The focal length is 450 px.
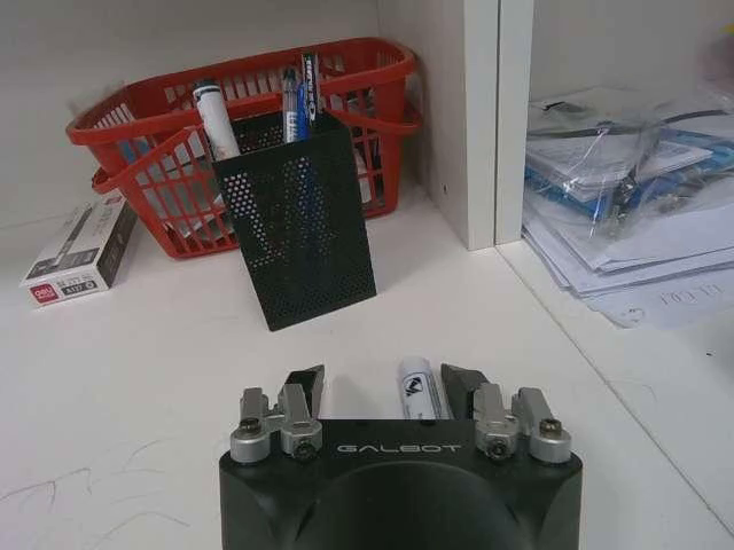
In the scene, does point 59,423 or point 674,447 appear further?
point 59,423

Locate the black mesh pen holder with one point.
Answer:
(296, 221)

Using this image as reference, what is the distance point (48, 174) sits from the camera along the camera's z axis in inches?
18.27

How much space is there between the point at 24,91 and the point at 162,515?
16.74 inches

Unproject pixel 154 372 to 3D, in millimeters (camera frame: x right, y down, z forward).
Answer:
(-123, 56, 264)

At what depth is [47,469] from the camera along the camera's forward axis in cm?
22.0

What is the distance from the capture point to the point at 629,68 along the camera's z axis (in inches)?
19.97

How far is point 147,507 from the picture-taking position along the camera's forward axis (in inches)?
7.70

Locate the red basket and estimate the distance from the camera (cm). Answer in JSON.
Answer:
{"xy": [143, 149], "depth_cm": 30.0}

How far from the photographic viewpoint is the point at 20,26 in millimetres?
391

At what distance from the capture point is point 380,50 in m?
0.401

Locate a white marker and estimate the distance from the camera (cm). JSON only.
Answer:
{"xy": [415, 389], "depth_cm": 20.7}

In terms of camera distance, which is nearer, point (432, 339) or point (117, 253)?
point (432, 339)

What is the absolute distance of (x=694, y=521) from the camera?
159 mm

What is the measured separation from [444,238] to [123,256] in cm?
27.5

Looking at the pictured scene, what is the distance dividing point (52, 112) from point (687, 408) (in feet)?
1.791

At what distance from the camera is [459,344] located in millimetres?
245

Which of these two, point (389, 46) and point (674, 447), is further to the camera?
point (389, 46)

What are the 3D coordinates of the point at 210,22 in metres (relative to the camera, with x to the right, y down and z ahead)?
(-0.139, -0.236, 0.411)

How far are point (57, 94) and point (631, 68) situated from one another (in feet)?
1.983
